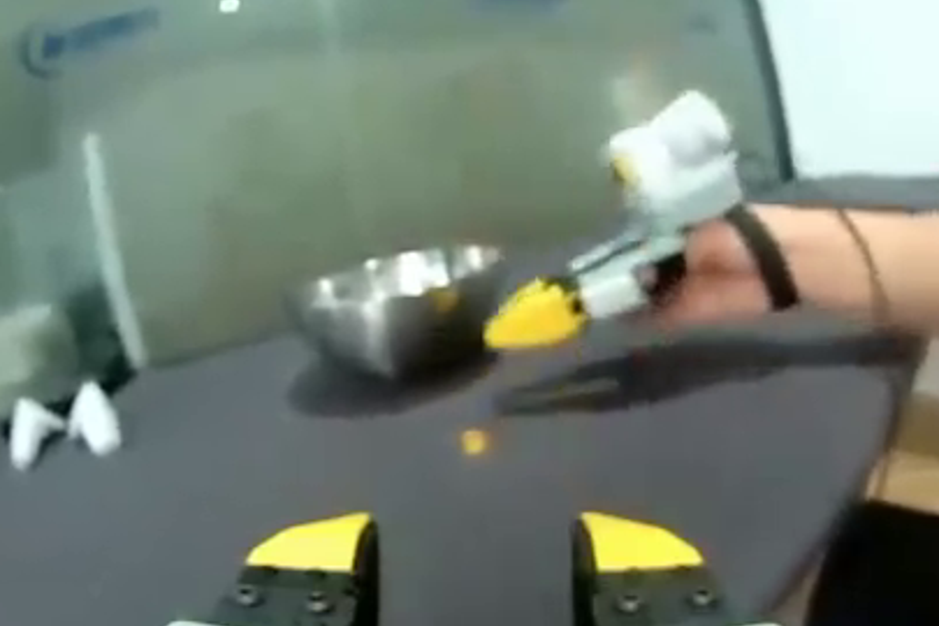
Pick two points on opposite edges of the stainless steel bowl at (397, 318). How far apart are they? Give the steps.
True size ≈ 15.7 cm
Opposite edges: (306, 337), (496, 296)
Size in the image = √((496 - 306)² + (337 - 296)²) = 194 px
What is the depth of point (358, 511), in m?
0.24
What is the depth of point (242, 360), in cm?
56.8
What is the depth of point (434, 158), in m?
0.82
